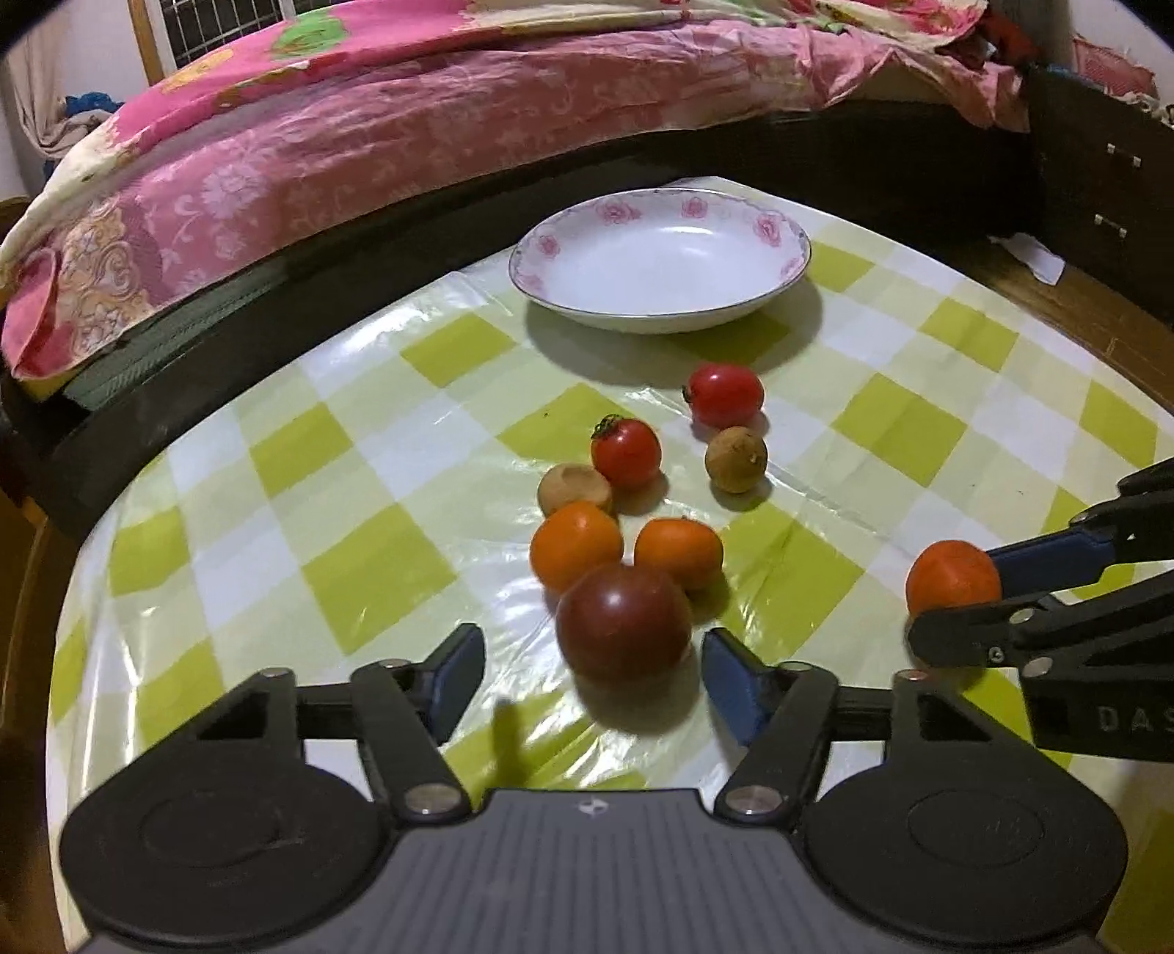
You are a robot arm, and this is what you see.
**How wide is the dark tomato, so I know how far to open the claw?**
Approximately 0.041 m.

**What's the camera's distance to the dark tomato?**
Approximately 0.153 m.

